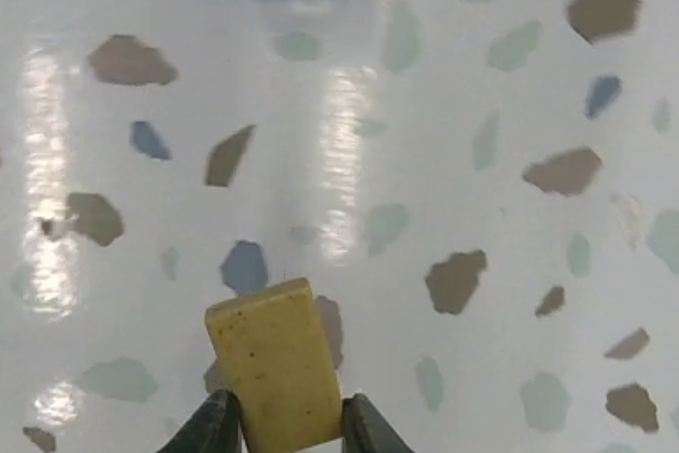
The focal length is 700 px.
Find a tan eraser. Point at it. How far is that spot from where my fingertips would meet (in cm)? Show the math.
Where the fingertips would meet: pixel (291, 410), depth ~ 14.9 cm
Tan eraser: pixel (276, 365), depth ~ 13.8 cm
Ahead = object depth - fingertip depth = 13.8 - 14.9 = -1.1 cm
Right of the fingertips ~ -0.3 cm
Down from the fingertips ~ -1.0 cm
Straight-line distance = sqrt(ahead**2 + right**2 + down**2) = sqrt((-1.1)**2 + (-0.3)**2 + (-1.0)**2) = 1.5 cm
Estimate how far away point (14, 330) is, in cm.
18.5
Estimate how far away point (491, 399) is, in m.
0.20
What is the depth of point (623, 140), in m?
0.18
